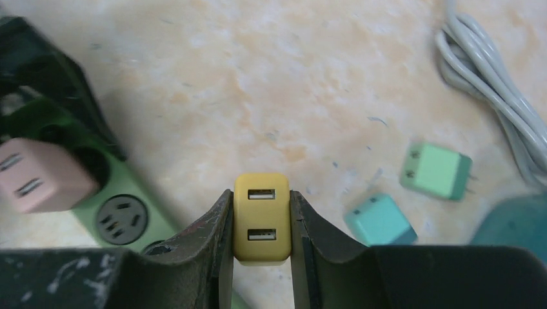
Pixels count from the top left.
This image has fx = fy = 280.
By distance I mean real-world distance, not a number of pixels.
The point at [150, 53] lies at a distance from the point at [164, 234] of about 6 inches.
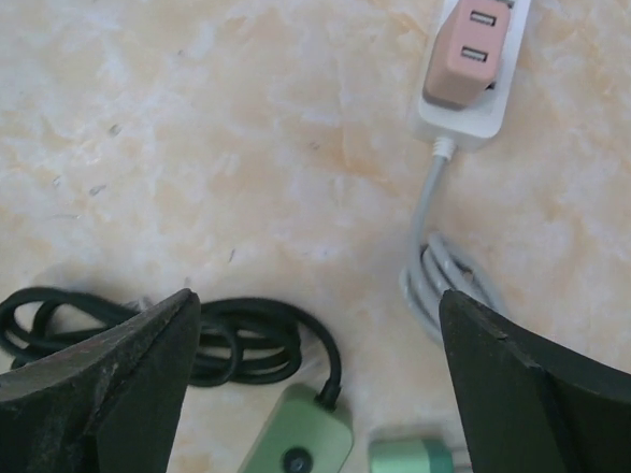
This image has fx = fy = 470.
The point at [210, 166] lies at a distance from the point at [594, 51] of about 10 inches.
